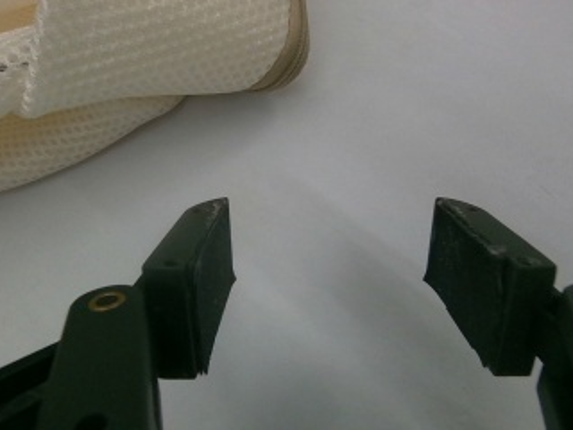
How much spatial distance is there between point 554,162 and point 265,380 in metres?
0.136

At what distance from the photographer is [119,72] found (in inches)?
5.31

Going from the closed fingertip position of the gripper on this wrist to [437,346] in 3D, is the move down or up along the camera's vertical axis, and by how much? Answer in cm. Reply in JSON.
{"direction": "down", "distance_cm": 3.8}

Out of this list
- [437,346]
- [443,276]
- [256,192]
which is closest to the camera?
[443,276]

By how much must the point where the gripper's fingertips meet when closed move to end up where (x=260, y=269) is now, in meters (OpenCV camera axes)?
(-0.025, 0.014, 0.037)

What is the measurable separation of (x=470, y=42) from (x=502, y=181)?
7.5 centimetres

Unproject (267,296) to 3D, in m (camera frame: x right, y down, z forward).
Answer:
(-0.007, 0.030, 0.144)

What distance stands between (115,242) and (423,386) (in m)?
0.130

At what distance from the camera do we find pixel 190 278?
70 millimetres

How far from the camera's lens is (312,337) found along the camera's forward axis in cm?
13.5

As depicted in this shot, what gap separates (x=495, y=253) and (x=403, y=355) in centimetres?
6.9

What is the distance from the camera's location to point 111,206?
17.3 centimetres

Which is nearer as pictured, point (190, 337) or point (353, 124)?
point (190, 337)

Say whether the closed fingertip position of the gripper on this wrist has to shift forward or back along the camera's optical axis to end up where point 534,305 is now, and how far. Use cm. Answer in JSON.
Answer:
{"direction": "back", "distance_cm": 4.3}

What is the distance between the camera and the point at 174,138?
0.598 ft

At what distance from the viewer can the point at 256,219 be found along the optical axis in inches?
6.22

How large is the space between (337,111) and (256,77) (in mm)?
40

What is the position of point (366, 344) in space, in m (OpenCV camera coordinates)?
(0.027, 0.044, 0.131)

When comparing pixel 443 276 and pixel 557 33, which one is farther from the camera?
pixel 557 33

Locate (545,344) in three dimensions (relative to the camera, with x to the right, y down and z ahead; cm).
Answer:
(4.7, 2.3, 6.7)

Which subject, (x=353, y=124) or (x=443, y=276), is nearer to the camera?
(x=443, y=276)

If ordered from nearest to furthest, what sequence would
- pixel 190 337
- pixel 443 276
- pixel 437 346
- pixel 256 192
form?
pixel 190 337, pixel 443 276, pixel 437 346, pixel 256 192

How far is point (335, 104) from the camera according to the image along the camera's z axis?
17.4 cm

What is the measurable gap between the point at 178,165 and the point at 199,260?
4.35 inches

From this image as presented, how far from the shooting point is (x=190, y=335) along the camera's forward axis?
0.072 m

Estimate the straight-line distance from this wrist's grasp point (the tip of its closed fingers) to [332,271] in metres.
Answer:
0.035

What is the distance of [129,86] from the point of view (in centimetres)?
14.1
